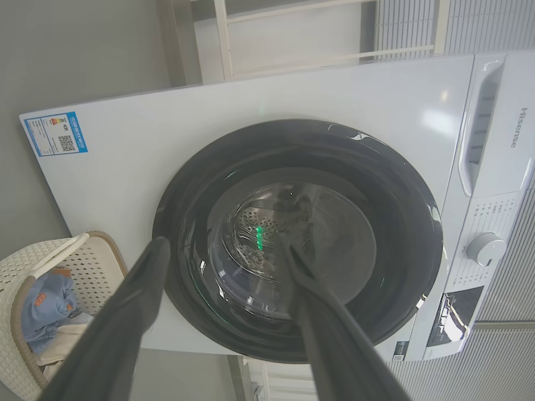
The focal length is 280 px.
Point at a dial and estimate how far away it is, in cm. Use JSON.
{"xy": [488, 245], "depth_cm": 43.2}
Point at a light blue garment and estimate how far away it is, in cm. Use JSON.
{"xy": [49, 302], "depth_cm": 41.1}
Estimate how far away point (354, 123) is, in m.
0.389
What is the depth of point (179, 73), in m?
1.030
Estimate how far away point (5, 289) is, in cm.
35.7
